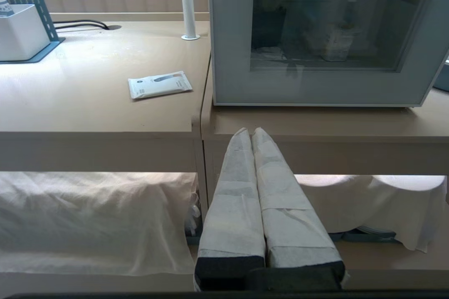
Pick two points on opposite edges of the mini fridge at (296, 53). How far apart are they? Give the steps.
Physical span: about 36.9 cm
Edges: (212, 53), (448, 53)
Apparent span = 448 - 212 = 236 px
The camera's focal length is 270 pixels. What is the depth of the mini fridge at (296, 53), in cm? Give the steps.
Distance = focal length * physical span / apparent span = 270 * 36.9 / 236 = 42.2 cm
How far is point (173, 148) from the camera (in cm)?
47.8
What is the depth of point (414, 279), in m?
0.81
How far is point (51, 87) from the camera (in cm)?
57.9
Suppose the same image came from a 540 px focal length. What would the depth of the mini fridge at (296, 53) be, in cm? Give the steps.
Distance = focal length * physical span / apparent span = 540 * 36.9 / 236 = 84.4 cm
